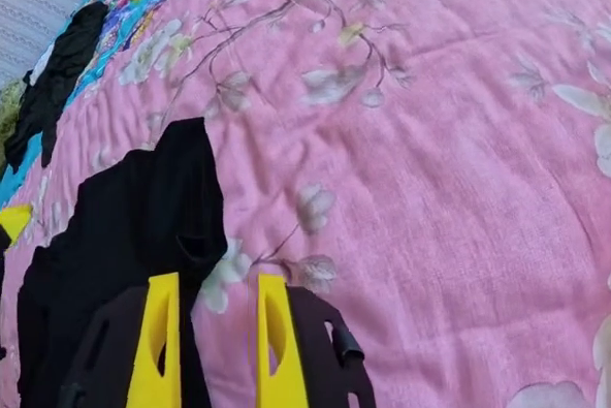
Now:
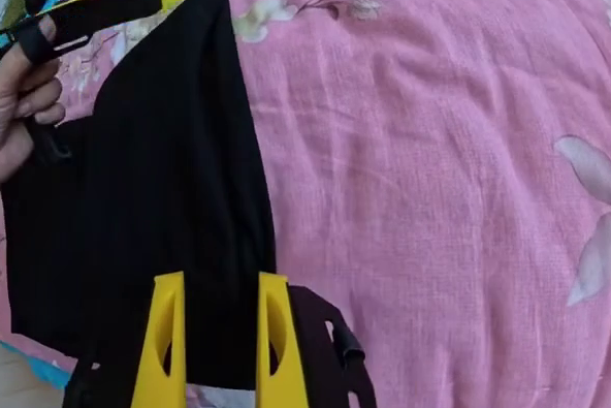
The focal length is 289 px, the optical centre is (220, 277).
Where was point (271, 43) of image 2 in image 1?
[233, 316]
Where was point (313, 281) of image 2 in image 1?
out of view
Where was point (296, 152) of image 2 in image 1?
out of view
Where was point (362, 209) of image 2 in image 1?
out of view
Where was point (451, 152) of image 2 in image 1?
out of view
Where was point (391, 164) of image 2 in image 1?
out of view
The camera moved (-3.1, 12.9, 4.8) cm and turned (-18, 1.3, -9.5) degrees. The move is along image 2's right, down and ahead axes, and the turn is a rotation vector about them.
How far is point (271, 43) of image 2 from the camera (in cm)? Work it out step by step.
In image 1: (233, 316)
Lens distortion: too large to triangulate
Estimated depth ≈ 16.6 cm
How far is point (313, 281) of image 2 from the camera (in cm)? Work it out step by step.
In image 1: out of view, so can't triangulate
Estimated depth ≈ 16.6 cm
